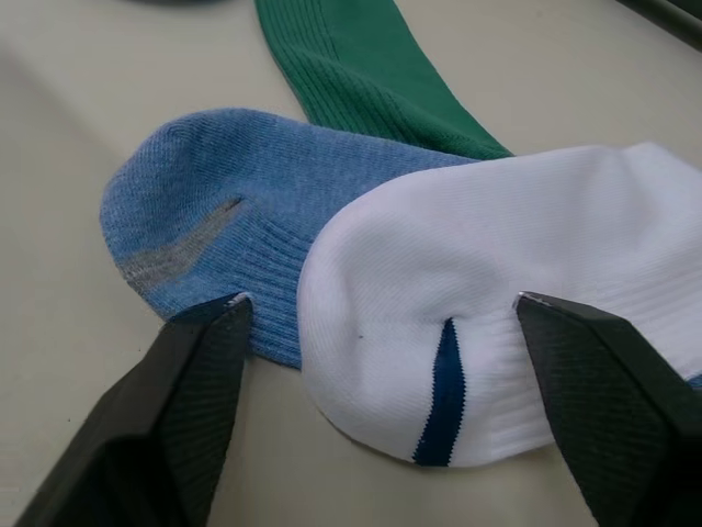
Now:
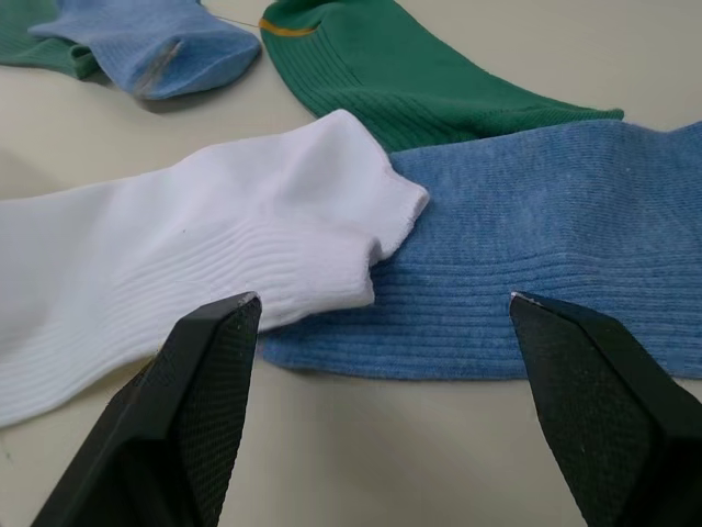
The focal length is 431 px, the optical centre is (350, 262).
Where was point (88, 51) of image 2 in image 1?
out of view
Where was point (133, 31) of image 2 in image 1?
out of view
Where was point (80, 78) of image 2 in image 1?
out of view
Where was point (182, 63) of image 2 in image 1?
out of view
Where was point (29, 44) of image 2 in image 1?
out of view
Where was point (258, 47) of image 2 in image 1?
out of view
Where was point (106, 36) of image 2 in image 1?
out of view
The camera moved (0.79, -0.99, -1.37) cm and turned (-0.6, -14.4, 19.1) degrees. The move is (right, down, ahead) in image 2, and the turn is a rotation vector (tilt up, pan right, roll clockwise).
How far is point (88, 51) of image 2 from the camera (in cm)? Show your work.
Match in image 1: out of view, so can't triangulate
Depth ≈ 26.1 cm
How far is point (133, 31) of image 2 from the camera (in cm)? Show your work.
Match in image 1: out of view, so can't triangulate
Depth ≈ 28.5 cm
